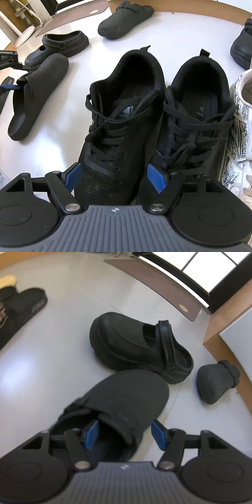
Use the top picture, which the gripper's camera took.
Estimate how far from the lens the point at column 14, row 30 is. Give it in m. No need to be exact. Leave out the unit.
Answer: 0.75
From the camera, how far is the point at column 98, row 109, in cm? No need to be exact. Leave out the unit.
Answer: 19
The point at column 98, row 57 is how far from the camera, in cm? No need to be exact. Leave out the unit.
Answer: 40
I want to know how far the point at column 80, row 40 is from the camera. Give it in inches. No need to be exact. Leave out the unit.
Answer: 16
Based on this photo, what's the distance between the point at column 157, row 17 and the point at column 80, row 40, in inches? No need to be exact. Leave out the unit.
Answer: 13
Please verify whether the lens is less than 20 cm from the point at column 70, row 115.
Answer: no
